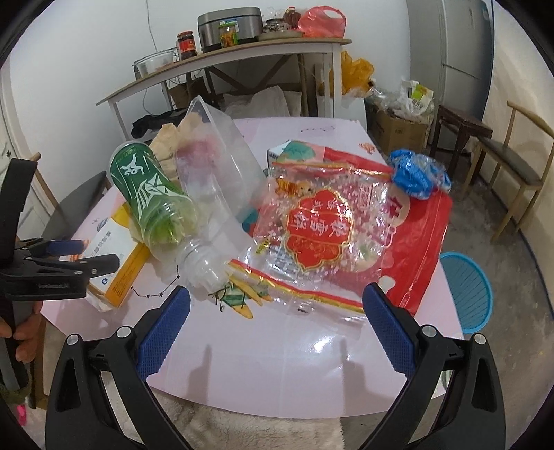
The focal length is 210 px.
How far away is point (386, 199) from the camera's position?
18.9 cm

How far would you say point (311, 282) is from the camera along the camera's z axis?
7.28 inches

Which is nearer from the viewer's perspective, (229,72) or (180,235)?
(180,235)

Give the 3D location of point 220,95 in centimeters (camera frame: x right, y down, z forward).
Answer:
(-49.1, -119.9, 159.4)

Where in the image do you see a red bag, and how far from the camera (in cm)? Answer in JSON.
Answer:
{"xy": [350, 235], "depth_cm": 18.6}

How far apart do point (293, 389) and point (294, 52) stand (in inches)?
35.32

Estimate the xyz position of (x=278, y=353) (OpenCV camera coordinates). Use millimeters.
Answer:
(2, 99, 149)

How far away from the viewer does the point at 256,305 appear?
0.18 m

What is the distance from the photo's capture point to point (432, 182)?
6.07 inches

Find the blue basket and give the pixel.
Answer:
[467,291]

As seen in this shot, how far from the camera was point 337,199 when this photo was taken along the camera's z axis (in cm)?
20.3

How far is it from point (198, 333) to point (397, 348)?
161 millimetres

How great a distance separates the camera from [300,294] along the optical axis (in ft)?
0.57

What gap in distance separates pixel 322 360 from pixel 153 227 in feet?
0.62

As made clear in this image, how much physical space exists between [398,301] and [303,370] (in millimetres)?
99

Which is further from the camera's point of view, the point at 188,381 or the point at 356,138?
the point at 356,138

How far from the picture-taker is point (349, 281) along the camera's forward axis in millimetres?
174

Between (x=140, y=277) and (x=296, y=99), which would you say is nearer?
(x=140, y=277)

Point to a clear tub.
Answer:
(222, 156)

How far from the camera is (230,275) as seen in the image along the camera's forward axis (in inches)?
8.00
